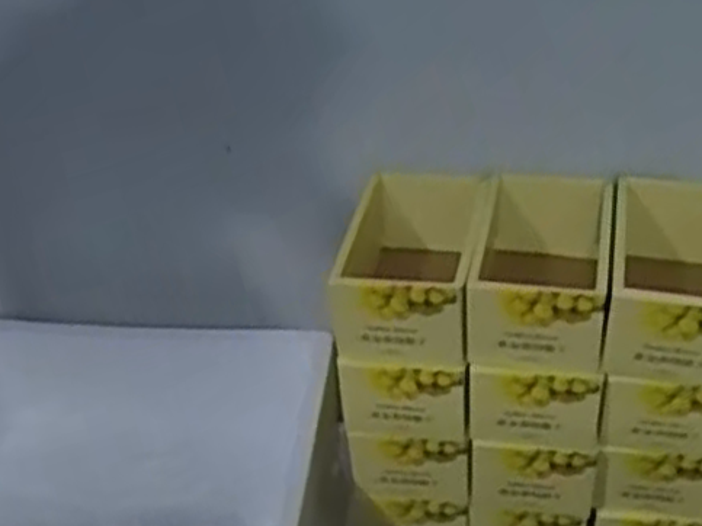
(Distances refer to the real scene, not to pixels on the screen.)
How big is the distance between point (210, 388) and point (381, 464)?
1.473 feet

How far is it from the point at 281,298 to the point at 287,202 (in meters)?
0.27

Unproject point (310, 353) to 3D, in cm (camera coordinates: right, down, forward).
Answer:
(-5.9, 13.2, 146.9)

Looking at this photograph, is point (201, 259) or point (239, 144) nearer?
point (239, 144)

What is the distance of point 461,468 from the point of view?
1.18 meters

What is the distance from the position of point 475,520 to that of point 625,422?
236 millimetres

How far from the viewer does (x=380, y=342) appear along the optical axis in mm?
1095

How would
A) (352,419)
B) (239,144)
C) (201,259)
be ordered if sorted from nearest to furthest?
(352,419) → (239,144) → (201,259)

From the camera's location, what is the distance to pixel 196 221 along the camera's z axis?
1467mm

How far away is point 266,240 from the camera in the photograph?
152.8cm

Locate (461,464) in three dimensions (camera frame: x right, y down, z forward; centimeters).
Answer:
(12.7, 23.2, 116.9)

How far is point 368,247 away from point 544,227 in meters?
0.22

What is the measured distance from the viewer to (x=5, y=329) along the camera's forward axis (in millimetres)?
1467

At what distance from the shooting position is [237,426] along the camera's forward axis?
1604mm

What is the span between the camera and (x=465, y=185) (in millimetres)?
1195

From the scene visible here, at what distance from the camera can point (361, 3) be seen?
105.3 centimetres

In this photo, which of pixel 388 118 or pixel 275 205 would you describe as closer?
pixel 388 118

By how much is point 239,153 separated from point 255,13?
0.32m

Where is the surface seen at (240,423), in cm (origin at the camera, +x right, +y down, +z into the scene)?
(-17.5, 25.4, 159.9)

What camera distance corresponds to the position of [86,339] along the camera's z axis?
1502 millimetres

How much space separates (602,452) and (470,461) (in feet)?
0.48

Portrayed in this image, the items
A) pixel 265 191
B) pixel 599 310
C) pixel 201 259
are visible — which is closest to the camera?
pixel 599 310
